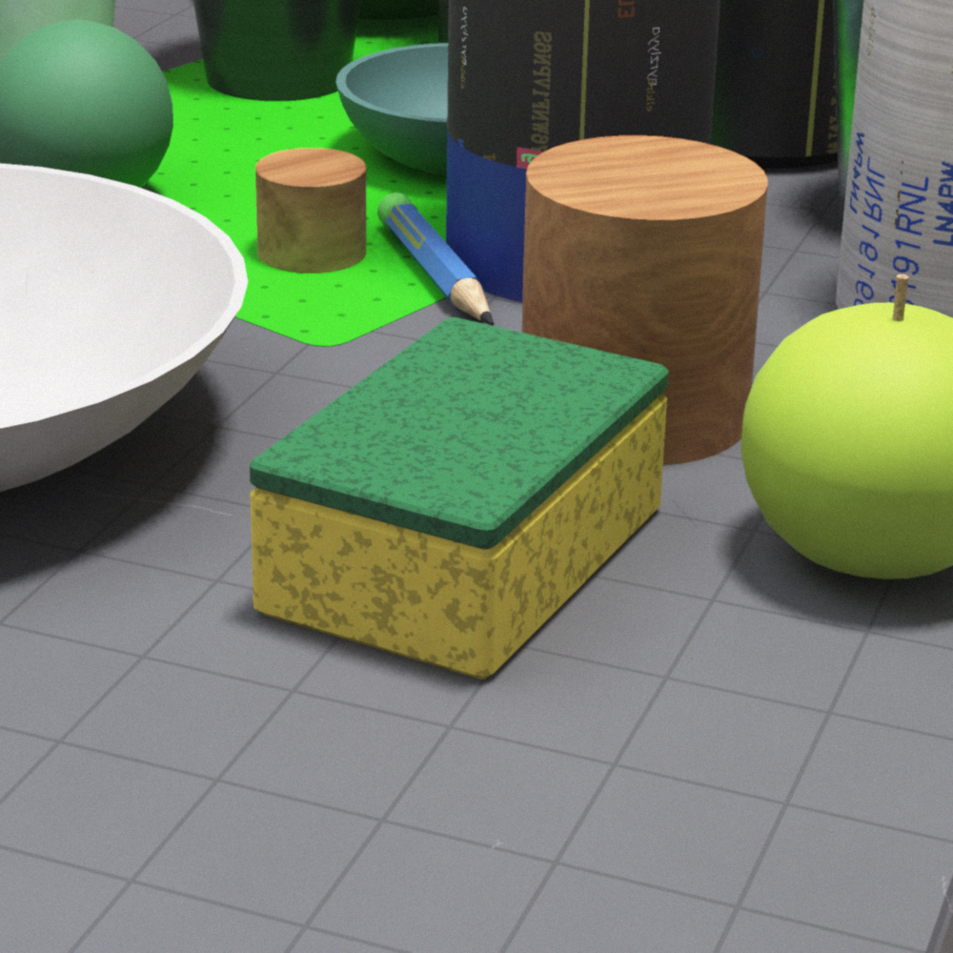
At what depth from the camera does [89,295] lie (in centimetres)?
64.3

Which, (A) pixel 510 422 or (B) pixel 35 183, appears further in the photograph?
(B) pixel 35 183

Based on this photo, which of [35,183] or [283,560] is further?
[35,183]

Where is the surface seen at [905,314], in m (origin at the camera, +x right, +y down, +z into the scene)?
(0.095, -0.036, 0.532)

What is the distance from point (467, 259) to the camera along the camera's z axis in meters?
0.693

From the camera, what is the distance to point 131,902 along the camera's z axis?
437mm

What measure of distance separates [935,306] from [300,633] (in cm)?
21.5

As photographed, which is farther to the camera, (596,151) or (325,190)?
(325,190)

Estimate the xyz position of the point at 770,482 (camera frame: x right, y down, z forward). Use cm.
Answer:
(6.5, 0.1, 53.0)

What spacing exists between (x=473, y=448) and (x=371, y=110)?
25.9 cm

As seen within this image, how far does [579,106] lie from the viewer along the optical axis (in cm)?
65.4

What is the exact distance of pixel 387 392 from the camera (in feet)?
1.780

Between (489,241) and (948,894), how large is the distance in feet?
0.952

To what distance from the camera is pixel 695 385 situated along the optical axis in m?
0.588

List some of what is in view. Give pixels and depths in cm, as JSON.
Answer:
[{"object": "cylinder", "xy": [311, 210], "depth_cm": 69.1}, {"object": "sponge", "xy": [457, 494], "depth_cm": 50.0}]

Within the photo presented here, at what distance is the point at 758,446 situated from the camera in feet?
1.746

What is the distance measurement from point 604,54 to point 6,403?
0.184 metres

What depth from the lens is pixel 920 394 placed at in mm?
514
